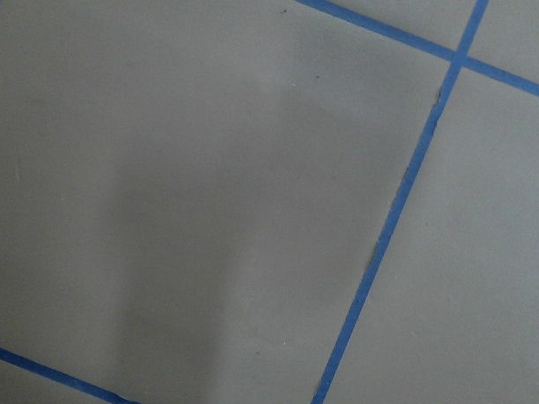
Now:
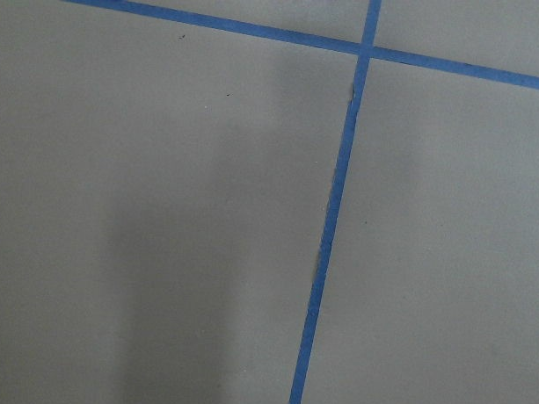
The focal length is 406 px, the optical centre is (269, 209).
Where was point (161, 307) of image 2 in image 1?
[216, 269]
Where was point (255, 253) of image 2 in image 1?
[315, 234]
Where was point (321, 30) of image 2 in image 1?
[420, 30]
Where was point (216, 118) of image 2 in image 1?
[302, 97]
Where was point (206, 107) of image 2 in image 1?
[294, 85]
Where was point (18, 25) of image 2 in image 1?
out of view
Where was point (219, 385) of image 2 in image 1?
[257, 352]
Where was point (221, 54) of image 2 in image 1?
[318, 35]
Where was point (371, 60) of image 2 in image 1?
[462, 69]
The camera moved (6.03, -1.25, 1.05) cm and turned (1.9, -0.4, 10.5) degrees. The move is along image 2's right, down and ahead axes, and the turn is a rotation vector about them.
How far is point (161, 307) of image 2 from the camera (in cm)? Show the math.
In image 1: (216, 269)
Lens distortion: small
Corrected for the turn = (216, 269) rotated by (-1.9, 0.4, -10.5) degrees = (232, 291)
Parallax in x = 232 - 161 = 71 px
Pixels from centre = 232 - 269 = -37 px
Depth = (focal length · move right - pixels from centre · move ahead) / parallax = (406 · 6.03 - (-37) · 1.05) / 71 = (2448.18 - (-38.85)) / 71 = 2487.03 / 71 = 35.0 cm
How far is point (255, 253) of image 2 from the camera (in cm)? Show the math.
In image 1: (315, 234)
Lens distortion: small
Corrected for the turn = (315, 234) rotated by (-1.9, 0.4, -10.5) degrees = (323, 238)
Parallax in x = 323 - 255 = 68 px
Pixels from centre = 323 - 269 = 54 px
Depth = (focal length · move right - pixels from centre · move ahead) / parallax = (406 · 6.03 - 54 · 1.05) / 68 = (2448.18 - 56.7) / 68 = 2391.48 / 68 = 35.2 cm
